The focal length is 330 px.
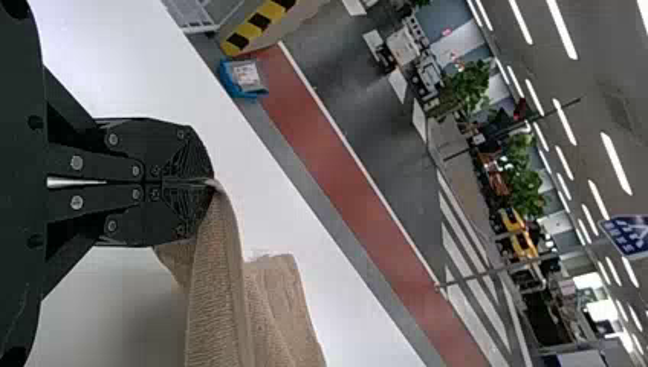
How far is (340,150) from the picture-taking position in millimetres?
2898

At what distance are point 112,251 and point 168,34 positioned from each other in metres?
0.297

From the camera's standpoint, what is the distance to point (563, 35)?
5.081 m

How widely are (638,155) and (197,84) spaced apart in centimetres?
633.4

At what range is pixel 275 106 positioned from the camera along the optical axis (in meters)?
2.301

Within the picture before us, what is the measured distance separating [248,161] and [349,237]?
6.483ft

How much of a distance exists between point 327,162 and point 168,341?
2.355 meters

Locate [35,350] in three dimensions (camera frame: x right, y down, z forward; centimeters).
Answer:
(-18.0, 10.6, 20.6)

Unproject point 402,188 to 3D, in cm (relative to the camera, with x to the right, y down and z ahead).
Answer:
(95.1, 8.1, 400.9)

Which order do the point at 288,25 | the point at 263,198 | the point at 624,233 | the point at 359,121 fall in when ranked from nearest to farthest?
the point at 263,198
the point at 288,25
the point at 624,233
the point at 359,121

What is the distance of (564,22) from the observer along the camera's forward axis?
4.889m

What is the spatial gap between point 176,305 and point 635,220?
3.597m

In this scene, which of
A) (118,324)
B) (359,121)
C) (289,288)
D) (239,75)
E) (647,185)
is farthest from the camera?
(647,185)

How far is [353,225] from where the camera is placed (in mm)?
2504

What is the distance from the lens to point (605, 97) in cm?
476.7

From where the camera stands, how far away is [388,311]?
7.863 feet

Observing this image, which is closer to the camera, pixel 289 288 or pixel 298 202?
pixel 289 288

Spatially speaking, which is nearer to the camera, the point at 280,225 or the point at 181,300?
the point at 181,300

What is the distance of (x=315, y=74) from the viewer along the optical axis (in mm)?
3250

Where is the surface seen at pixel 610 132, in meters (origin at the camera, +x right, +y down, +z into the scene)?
(4.618, -0.805, 5.279)

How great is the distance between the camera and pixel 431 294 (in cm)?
327.8

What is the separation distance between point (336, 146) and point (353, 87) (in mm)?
1534

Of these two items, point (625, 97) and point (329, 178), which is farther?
point (625, 97)
